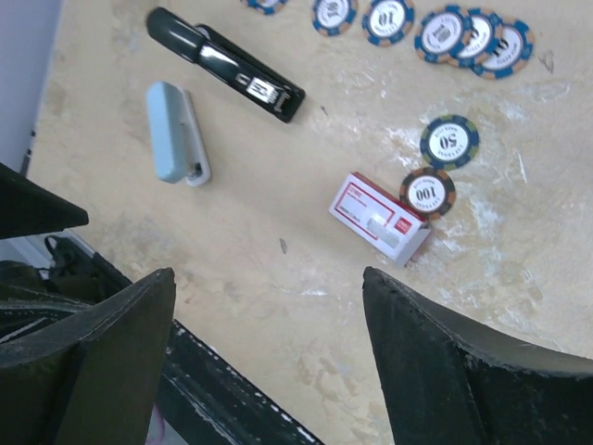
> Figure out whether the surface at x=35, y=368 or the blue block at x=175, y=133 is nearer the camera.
The surface at x=35, y=368.
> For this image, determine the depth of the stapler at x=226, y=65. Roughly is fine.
33 cm.
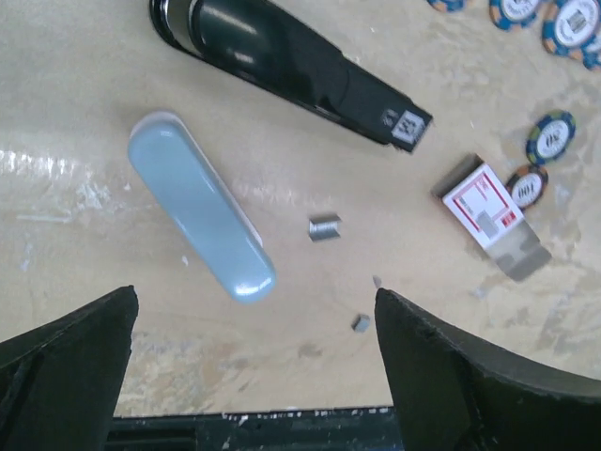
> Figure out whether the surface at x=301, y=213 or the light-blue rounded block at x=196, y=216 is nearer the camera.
The light-blue rounded block at x=196, y=216.
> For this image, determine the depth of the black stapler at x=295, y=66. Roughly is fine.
15 cm.
